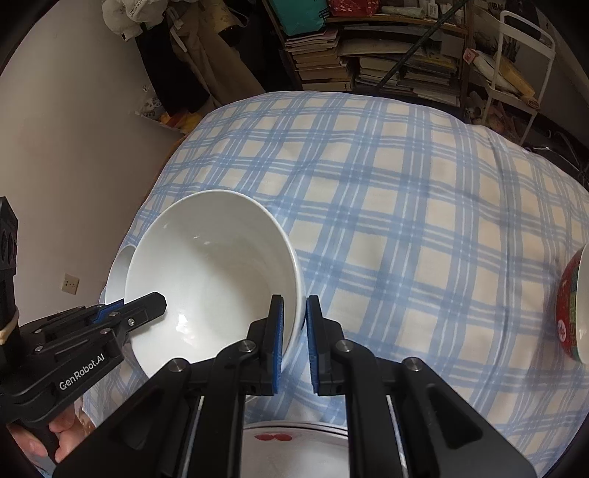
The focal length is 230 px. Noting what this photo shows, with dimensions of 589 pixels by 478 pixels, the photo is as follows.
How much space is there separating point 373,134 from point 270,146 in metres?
0.125

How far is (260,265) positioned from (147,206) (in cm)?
28.7

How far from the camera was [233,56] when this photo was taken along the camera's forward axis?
1.998 ft

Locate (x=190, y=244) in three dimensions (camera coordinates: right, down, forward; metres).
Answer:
(-0.080, 0.001, 0.163)

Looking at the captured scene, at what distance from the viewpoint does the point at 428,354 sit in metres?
0.130

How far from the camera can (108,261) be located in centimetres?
82.9

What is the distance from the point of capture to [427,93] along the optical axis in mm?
593

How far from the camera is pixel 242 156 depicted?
26.9 cm

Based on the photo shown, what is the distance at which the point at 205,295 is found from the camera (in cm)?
17.2

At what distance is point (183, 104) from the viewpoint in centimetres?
70.4

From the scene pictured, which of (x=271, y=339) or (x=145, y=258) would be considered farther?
(x=145, y=258)

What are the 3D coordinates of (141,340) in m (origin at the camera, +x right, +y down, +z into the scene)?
(-0.111, 0.070, 0.127)

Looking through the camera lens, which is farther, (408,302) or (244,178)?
(244,178)

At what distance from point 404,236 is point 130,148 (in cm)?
111.2

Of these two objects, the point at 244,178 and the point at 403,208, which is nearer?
the point at 403,208

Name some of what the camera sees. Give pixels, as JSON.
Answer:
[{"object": "wall", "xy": [74, 147]}]

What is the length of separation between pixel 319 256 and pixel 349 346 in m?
0.114

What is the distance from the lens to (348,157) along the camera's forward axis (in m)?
0.215
